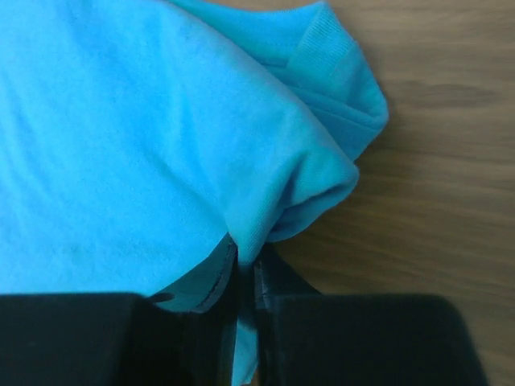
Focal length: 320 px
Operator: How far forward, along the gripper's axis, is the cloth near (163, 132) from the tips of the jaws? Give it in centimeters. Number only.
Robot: 4.6
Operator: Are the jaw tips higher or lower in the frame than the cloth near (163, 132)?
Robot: lower
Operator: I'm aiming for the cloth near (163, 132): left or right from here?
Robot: left
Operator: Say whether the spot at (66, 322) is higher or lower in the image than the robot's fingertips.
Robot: lower
